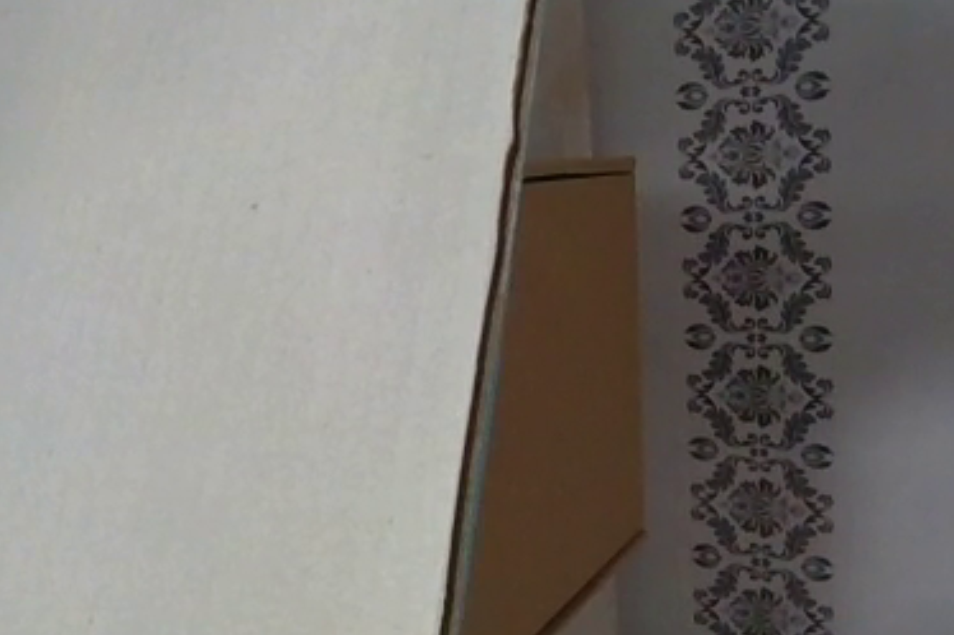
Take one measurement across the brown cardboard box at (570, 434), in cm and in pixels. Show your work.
Physical span ≈ 16.3 cm
Edge pixels: (545, 630), (607, 162)
Span in the image = √((607 − 545)² + (630 − 162)²) = 472 px
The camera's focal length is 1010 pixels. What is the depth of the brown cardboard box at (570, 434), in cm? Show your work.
Distance = focal length × physical span / span in the image = 1010 × 16.3 / 472 = 34.9 cm
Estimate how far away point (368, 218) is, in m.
0.127
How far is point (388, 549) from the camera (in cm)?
11.2
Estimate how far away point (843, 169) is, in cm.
46.2
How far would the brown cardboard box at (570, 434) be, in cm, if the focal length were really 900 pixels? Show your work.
Distance = focal length × physical span / span in the image = 900 × 16.3 / 472 = 31.1 cm
